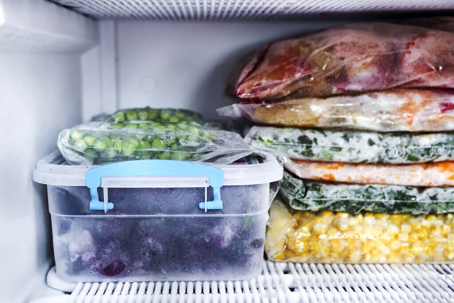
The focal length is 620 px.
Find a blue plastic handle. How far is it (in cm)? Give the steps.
Location: (154, 172)
Endpoints: (85, 176), (223, 177)
Size in pixels = √((223 - 85)² + (177 - 176)²) = 138 px
Real size ≈ 10.7 cm
Depth = focal length × real size / size in pixels = 620 × 10.7 / 138 = 48.1 cm
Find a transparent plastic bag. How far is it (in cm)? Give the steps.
Location: (148, 143)
Endpoints: (57, 143), (253, 151)
Size in pixels = √((253 - 57)² + (151 - 143)²) = 196 px
Real size ≈ 16.5 cm
Depth = focal length × real size / size in pixels = 620 × 16.5 / 196 = 52.2 cm
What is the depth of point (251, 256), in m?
0.52
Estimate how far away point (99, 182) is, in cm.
48.6
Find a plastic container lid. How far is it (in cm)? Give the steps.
Location: (232, 172)
Endpoints: (33, 174), (281, 170)
Size in pixels = √((281 - 33)² + (174 - 170)²) = 248 px
Real size ≈ 20.1 cm
Depth = focal length × real size / size in pixels = 620 × 20.1 / 248 = 50.2 cm
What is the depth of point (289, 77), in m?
0.55
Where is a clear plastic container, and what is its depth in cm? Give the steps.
Location: (158, 222)
Endpoints: (53, 224), (265, 221)
Size in pixels = √((265 - 53)² + (224 - 221)²) = 212 px
Real size ≈ 17.3 cm
Depth = focal length × real size / size in pixels = 620 × 17.3 / 212 = 50.6 cm
